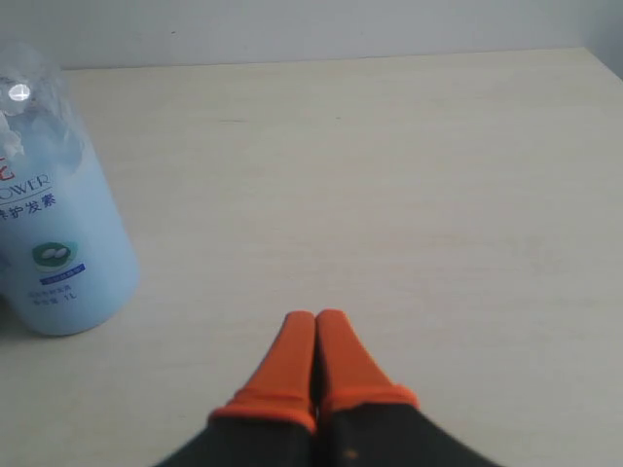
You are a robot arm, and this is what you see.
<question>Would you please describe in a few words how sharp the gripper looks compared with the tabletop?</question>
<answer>Gripper is slightly blurrier</answer>
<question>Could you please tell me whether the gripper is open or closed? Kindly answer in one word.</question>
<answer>Closed</answer>
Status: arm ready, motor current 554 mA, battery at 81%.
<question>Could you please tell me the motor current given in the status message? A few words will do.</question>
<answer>554 mA</answer>
<question>What is the distance between the camera and the bottle at (58,244)?</question>
<answer>28.3 centimeters</answer>
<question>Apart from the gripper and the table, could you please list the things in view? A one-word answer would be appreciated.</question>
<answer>Bottle</answer>
